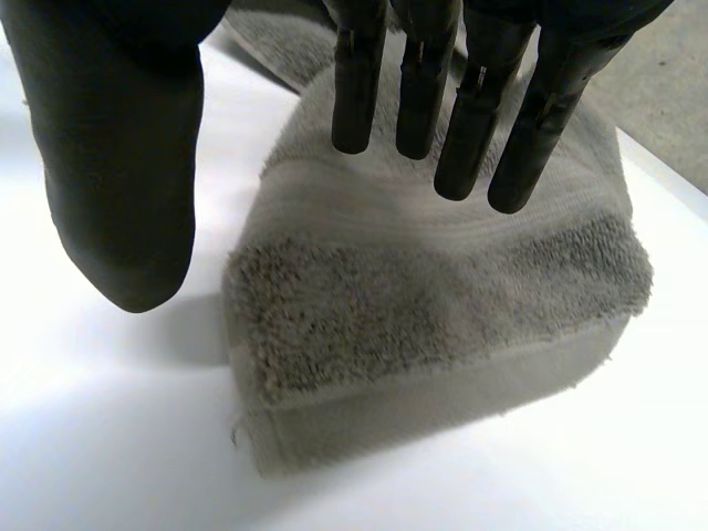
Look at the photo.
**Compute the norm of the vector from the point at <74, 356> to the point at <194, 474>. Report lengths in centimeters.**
~5.6cm

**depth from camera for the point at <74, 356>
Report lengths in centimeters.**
~14.4cm

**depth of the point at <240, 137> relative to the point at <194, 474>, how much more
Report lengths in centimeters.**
~11.6cm

